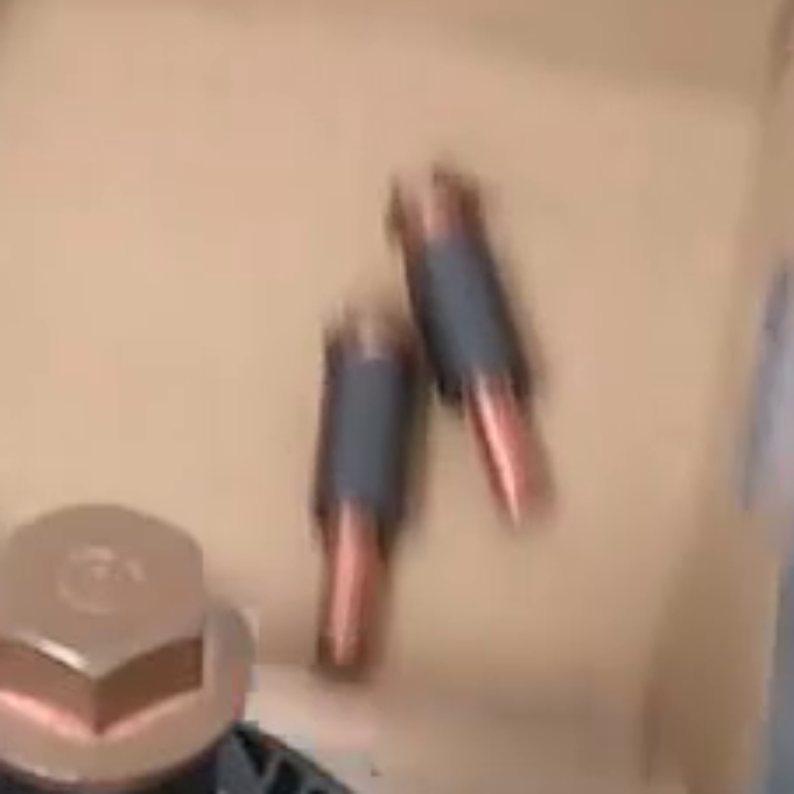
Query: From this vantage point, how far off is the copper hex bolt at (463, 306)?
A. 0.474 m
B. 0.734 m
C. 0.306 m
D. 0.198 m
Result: C
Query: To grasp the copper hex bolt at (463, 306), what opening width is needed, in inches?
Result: 0.7 in
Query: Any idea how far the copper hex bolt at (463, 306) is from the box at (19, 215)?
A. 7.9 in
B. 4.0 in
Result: B
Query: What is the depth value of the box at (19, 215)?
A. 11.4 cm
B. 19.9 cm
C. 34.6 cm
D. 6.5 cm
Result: C
